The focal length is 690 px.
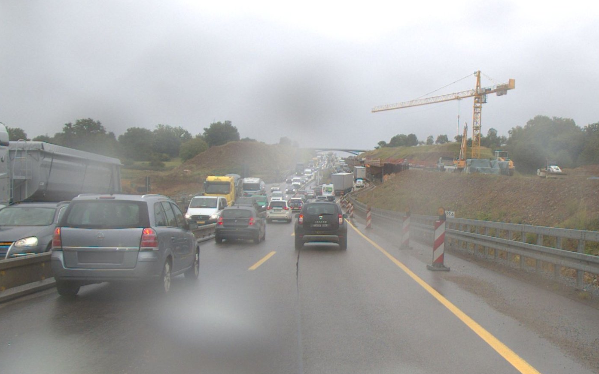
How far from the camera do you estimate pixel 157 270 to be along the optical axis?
10.6m

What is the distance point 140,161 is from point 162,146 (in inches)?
15.2

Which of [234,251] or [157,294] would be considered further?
[234,251]

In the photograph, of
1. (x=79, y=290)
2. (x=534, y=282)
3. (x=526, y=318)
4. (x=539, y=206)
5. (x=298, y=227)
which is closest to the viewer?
(x=526, y=318)

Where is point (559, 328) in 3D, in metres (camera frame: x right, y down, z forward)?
(3.35, 1.74, 8.70)

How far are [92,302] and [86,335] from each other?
1.69 feet

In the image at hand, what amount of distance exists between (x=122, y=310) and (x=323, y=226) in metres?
13.1

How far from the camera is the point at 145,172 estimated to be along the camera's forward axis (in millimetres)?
10431

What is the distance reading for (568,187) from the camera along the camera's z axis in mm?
38269

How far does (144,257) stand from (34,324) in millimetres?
1757

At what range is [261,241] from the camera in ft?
88.0

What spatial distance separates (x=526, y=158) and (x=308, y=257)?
870 cm

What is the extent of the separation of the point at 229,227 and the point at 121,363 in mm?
16021

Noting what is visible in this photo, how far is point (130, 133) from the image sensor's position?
10.4 meters

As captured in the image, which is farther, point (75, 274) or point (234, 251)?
point (234, 251)

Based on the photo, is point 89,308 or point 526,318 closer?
point 526,318

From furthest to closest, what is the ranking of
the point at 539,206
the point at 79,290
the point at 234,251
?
the point at 539,206 > the point at 234,251 > the point at 79,290

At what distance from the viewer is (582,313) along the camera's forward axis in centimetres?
994

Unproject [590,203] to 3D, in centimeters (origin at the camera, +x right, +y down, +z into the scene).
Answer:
(1402, 76, 3254)

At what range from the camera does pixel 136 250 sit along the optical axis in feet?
33.9

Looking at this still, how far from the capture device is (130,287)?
1026 centimetres

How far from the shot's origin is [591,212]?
31123 millimetres

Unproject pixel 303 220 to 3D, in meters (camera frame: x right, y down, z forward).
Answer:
(0.15, 1.05, 23.14)
